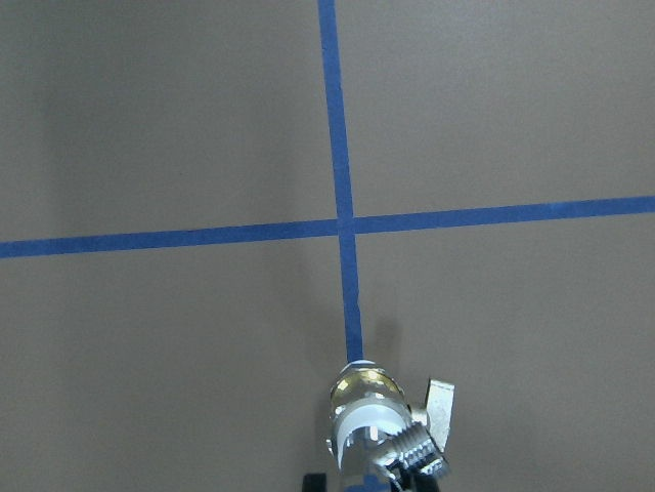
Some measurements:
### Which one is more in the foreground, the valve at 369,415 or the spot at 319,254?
the valve at 369,415

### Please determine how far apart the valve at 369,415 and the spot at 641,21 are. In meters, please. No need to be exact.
0.28m

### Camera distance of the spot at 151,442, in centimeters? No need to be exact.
30cm

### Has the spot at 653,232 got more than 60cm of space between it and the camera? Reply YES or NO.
NO

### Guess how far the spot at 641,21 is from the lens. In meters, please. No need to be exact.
0.28m

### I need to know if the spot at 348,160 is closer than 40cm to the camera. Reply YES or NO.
YES

